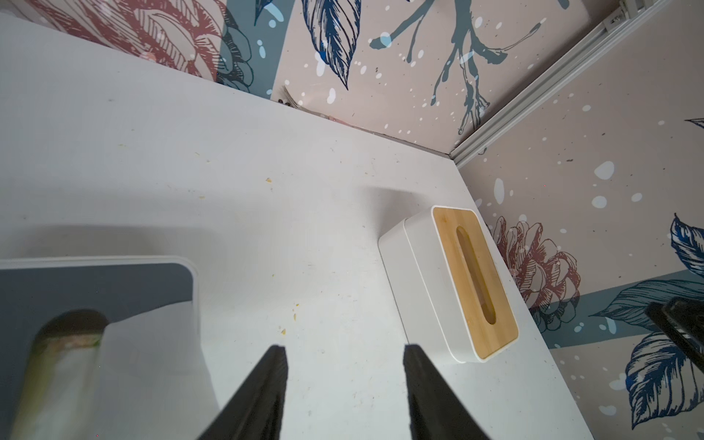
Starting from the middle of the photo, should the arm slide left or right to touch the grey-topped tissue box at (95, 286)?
left
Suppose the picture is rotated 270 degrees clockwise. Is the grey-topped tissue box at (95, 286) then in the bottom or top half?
bottom
